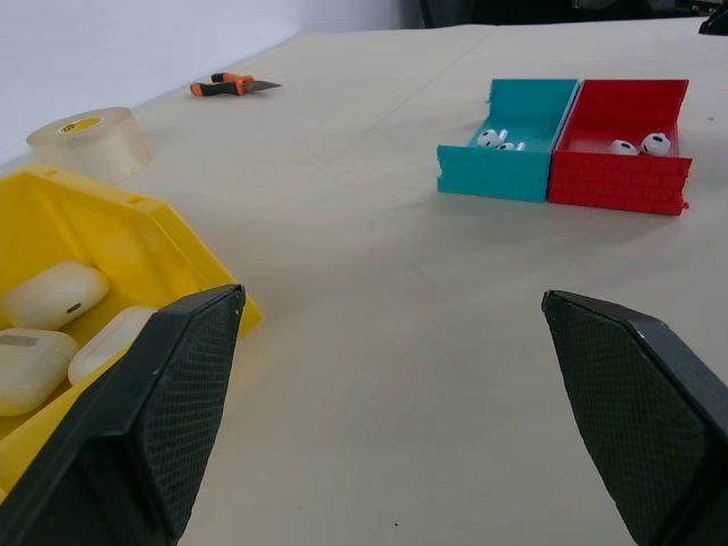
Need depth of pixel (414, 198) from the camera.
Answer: Roughly 33.7 cm.
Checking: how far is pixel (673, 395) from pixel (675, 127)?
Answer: Roughly 37.1 cm.
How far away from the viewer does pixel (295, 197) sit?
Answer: Roughly 37.0 cm.
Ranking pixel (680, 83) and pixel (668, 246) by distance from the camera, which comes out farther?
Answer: Pixel (680, 83).
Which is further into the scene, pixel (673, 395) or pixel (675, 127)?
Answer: Pixel (675, 127).
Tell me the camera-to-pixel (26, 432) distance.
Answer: Roughly 14.8 cm.
